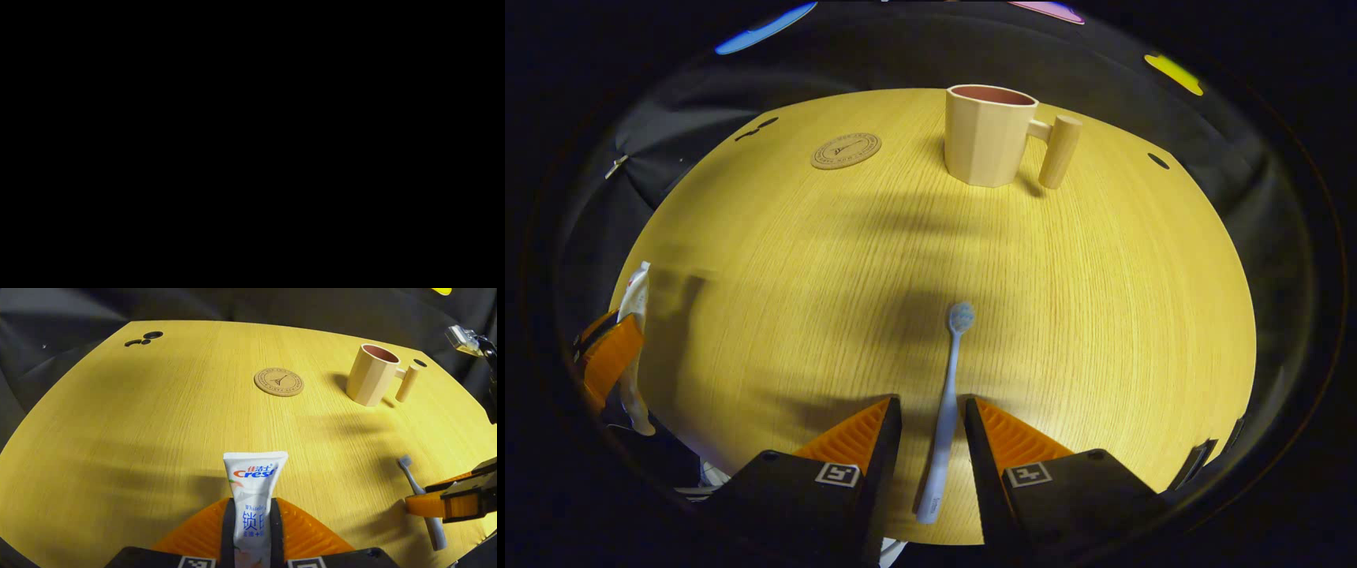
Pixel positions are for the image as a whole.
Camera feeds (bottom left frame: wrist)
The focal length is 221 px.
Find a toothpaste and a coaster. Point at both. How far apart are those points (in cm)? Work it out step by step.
Toothpaste: at (254, 510), depth: about 11.7 cm
Coaster: at (278, 382), depth: about 41.1 cm
Gap across the image: about 12.6 cm
Depth gap = 41.1 - 11.7 = 29.4 cm
Total distance = sqrt(gap across the image^2 + depth gap^2) = sqrt(12.6^2 + 29.4^2) = 32.0 cm
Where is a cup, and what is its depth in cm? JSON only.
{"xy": [373, 375], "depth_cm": 33.9}
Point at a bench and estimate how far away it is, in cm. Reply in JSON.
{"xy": [138, 426], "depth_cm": 28.1}
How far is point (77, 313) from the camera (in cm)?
46.1
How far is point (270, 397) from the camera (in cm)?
37.2
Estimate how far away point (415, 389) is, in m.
0.46
